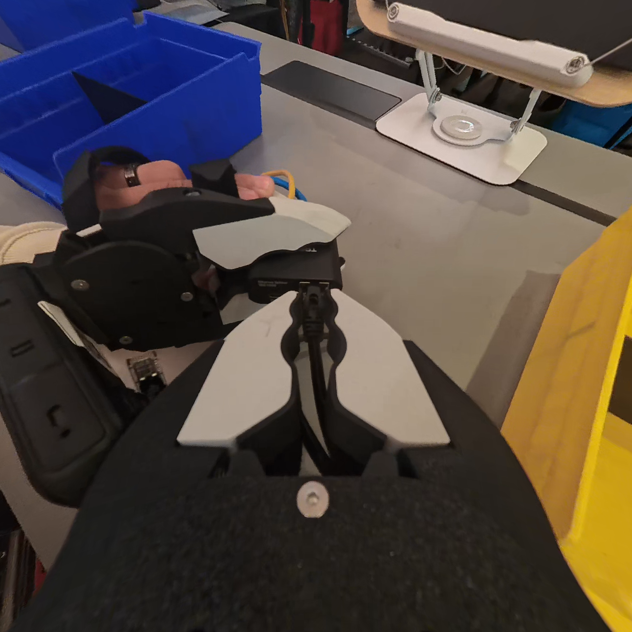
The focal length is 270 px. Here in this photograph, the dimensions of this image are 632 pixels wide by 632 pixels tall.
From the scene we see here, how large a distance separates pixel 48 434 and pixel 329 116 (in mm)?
531

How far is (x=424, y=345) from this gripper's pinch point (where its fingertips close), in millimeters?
152

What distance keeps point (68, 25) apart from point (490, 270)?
982 mm

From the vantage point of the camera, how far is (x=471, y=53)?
273mm

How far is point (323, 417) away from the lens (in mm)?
119

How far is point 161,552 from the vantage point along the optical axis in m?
0.04

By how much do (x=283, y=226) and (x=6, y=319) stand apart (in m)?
0.12

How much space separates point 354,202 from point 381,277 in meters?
0.12

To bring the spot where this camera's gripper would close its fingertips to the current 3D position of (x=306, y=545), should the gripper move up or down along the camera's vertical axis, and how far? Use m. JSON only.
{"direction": "down", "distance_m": 0.048}

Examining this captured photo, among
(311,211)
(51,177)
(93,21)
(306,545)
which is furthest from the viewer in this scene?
(93,21)

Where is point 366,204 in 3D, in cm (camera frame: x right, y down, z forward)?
(6.5, -14.4, 34.3)

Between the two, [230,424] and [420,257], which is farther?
[420,257]

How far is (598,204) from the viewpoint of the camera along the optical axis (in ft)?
1.12

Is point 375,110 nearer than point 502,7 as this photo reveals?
No

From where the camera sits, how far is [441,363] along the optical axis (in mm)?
241

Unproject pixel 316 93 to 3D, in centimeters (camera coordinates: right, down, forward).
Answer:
(0.0, -40.4, 48.1)

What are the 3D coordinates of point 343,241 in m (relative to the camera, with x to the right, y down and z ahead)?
(0.032, -0.088, 0.312)

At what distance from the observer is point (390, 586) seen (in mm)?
40

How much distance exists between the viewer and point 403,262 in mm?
297

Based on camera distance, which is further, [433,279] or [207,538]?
[433,279]

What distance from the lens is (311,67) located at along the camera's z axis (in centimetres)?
52.8

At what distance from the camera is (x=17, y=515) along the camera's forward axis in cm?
18.7

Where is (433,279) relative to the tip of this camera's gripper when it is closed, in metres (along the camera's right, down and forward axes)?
(0.128, -0.029, 0.143)

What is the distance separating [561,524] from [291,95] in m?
0.62

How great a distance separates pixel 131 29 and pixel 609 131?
2.08m

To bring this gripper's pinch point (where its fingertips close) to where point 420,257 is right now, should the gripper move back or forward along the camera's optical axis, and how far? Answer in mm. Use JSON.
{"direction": "forward", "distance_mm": 158}

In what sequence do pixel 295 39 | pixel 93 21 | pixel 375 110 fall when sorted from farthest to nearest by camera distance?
1. pixel 295 39
2. pixel 93 21
3. pixel 375 110
